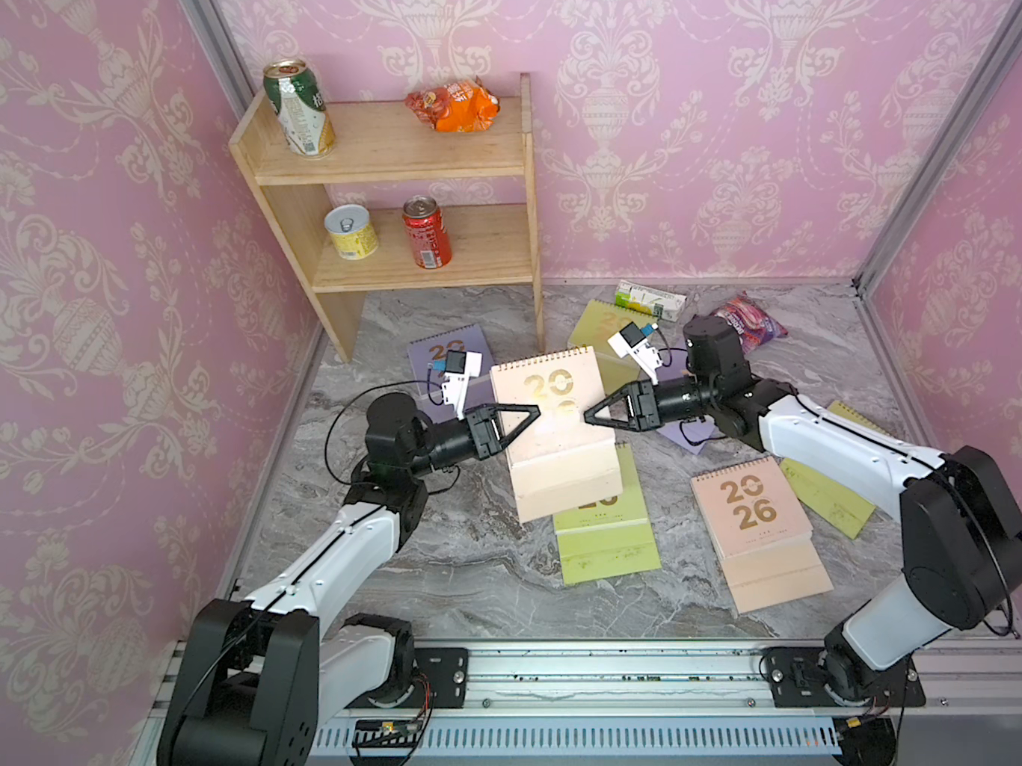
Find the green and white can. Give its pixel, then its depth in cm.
(295, 96), 71.7 cm
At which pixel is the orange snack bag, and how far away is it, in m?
(462, 104), 0.773 m
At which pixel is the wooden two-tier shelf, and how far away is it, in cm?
(404, 205), 88.5 cm
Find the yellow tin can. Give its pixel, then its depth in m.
(351, 226), 0.938 m
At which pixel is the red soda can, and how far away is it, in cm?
(428, 232), 88.5 cm
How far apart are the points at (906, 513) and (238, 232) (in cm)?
101.0
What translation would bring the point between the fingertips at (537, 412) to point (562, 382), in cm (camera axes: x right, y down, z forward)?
3.4, -4.2, 0.8
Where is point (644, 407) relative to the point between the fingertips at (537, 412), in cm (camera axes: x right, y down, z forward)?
13.9, -1.4, -5.3
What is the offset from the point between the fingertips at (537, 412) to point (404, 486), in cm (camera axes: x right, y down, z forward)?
-15.2, 7.3, -10.8
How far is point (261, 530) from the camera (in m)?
0.893
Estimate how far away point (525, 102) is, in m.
0.793
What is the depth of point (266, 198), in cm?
79.4
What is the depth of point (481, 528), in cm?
88.6
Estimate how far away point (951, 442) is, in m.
1.000
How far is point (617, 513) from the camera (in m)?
0.889
